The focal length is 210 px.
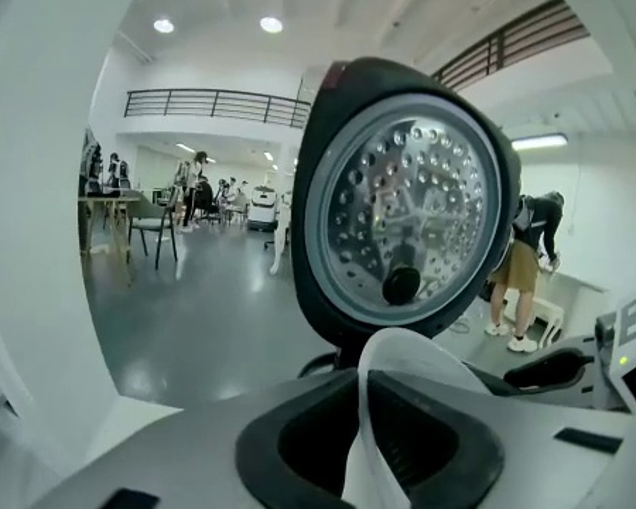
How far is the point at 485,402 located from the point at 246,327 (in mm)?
1638

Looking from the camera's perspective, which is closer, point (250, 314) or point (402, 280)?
point (402, 280)

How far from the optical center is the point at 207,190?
4862 millimetres

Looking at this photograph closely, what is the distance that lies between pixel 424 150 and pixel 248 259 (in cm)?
286.1

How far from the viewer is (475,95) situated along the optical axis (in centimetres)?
187.2

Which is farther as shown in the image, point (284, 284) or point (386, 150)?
point (284, 284)

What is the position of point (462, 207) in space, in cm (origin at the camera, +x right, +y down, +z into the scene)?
(15.3, -5.4, 19.3)

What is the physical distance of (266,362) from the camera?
47.47 inches

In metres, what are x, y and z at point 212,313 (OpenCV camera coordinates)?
(-0.837, 0.446, 1.600)

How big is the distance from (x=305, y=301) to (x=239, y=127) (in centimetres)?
612.2

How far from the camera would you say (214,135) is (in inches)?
193.04

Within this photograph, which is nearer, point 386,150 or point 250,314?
point 386,150

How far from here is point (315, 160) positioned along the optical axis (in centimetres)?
14.3

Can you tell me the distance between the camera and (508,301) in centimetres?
200.7

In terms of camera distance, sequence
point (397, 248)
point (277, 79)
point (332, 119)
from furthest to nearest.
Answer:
point (277, 79)
point (397, 248)
point (332, 119)

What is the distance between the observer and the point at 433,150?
165mm

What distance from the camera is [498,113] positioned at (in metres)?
1.777

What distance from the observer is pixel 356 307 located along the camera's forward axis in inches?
7.99

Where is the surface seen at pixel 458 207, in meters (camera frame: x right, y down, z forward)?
(0.147, -0.053, 0.192)

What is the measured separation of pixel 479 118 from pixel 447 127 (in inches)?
1.59

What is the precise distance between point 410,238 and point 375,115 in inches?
4.55

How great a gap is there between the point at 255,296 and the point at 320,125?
197.5 cm

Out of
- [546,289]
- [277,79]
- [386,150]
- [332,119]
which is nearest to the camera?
[332,119]
